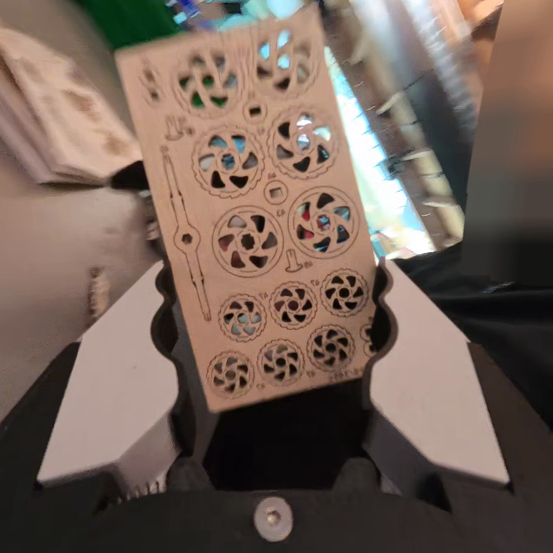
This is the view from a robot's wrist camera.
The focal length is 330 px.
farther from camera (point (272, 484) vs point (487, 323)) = Point (487, 323).
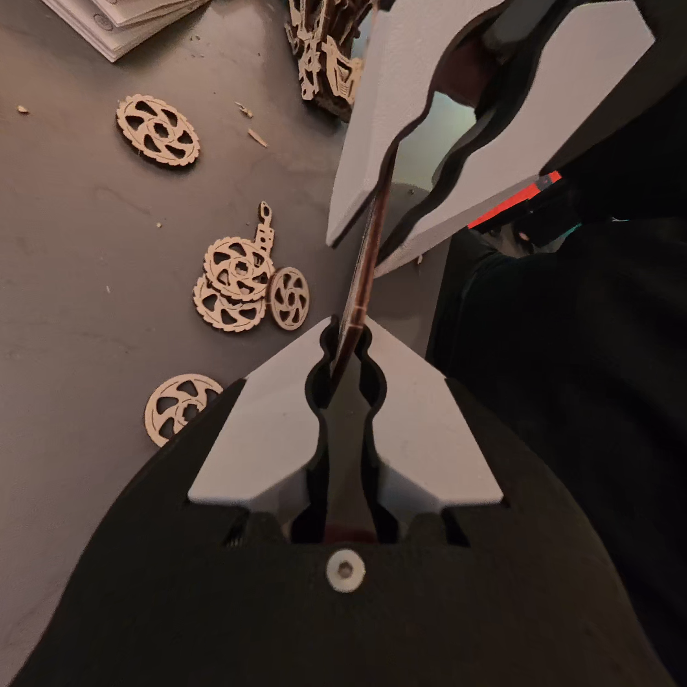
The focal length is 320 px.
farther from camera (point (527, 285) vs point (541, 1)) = Point (527, 285).
